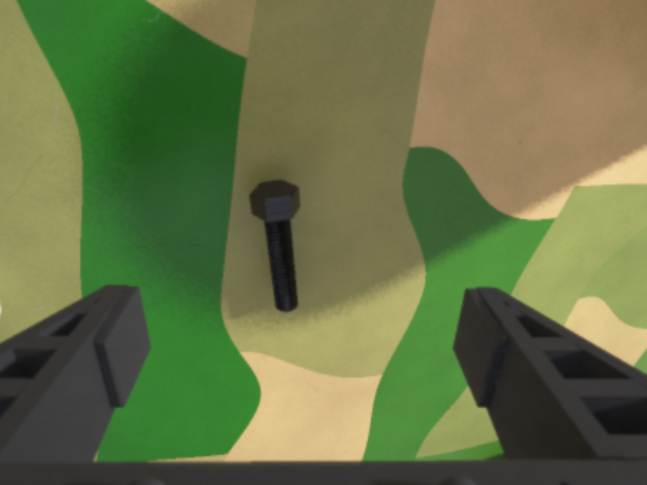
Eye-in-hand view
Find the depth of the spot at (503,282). Around 18.2 cm.
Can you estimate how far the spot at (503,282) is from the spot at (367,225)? Around 6.9 cm.
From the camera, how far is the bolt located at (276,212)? Around 12.6 cm.
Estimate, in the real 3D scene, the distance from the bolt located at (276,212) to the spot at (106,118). Around 4.9 cm.
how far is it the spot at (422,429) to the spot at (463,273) Around 9.4 cm.
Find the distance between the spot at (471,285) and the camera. Around 17.9 cm.
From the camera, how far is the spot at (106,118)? Around 11.4 cm.
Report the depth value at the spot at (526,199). Around 16.3 cm.
